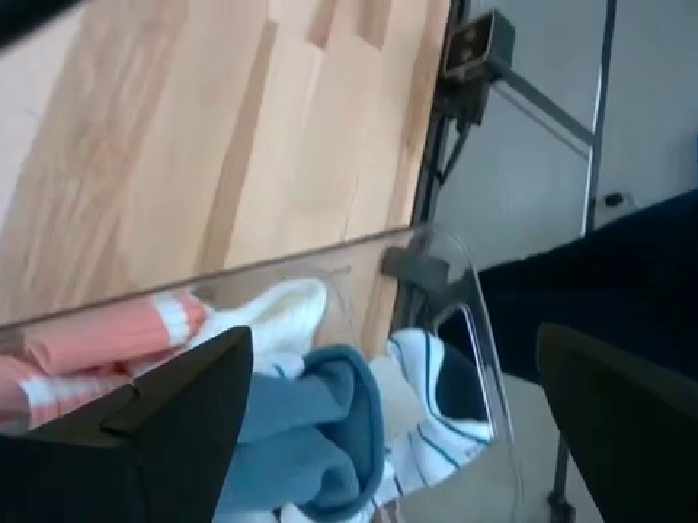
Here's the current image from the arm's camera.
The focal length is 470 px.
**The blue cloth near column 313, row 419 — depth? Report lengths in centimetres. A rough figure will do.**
19

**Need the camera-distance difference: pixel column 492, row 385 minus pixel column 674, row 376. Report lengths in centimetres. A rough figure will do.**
17

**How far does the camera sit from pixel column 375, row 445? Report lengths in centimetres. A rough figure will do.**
20

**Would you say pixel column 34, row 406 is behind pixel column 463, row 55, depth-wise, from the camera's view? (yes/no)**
No

